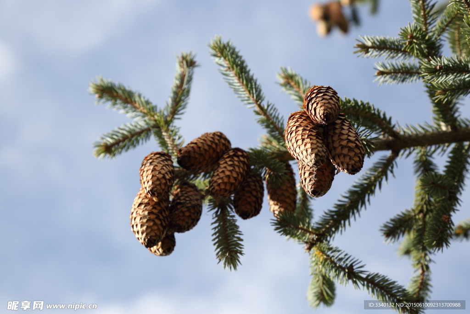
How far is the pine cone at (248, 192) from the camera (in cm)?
118.9
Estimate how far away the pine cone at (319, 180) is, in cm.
109.3
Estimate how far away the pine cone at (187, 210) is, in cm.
116.7
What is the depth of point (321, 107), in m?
1.091
